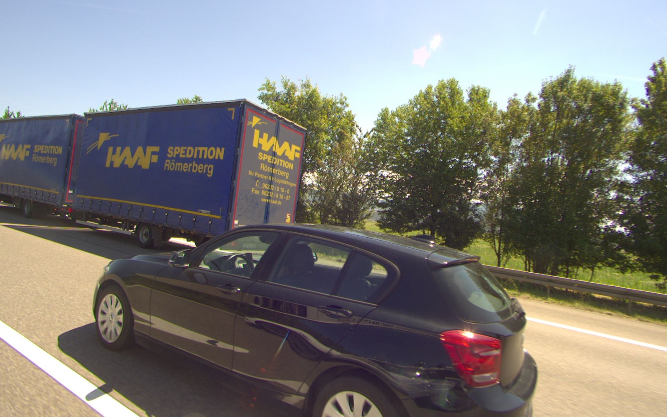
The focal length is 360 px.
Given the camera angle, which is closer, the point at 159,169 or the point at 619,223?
the point at 159,169

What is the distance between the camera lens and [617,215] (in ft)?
44.1

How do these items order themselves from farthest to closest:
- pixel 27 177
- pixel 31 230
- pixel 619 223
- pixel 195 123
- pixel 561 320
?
pixel 27 177, pixel 619 223, pixel 31 230, pixel 195 123, pixel 561 320

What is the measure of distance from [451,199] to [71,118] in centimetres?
1564

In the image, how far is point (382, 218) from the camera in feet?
62.5

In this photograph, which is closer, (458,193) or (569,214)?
(569,214)

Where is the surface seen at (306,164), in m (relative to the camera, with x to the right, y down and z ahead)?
(-0.71, -1.11, 9.62)

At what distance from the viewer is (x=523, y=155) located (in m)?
15.4

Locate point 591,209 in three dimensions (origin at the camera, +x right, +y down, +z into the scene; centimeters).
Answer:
(988, 5, 1378)

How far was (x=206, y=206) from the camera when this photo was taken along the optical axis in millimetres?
9065

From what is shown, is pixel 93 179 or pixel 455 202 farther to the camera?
pixel 455 202

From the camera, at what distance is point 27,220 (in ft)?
46.7

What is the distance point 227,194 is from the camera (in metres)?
8.73

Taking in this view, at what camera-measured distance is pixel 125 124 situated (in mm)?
11451

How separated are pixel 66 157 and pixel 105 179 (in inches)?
114

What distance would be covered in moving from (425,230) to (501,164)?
4.70 metres

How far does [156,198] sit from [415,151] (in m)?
14.1

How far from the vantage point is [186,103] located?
32.1 ft

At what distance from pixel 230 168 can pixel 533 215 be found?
1201cm

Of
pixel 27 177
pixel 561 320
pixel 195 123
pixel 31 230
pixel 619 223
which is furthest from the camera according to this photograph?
pixel 27 177

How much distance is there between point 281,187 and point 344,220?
12.0 metres

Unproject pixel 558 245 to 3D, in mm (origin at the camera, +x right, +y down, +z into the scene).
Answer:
(9164, 1451, 14634)

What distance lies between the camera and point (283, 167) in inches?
347
